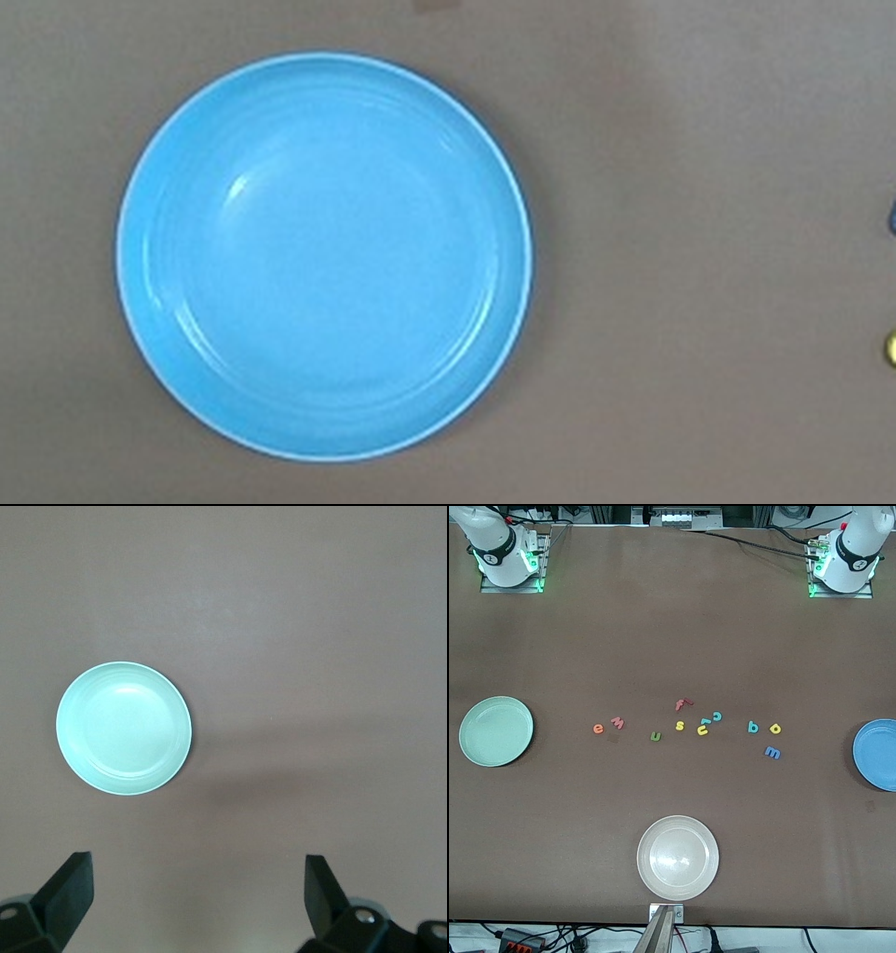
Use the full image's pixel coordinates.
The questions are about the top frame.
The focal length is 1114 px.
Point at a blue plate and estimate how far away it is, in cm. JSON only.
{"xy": [322, 256], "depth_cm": 55.4}
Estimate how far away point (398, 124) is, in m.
0.549
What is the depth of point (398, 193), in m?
0.554
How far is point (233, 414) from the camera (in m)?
0.547
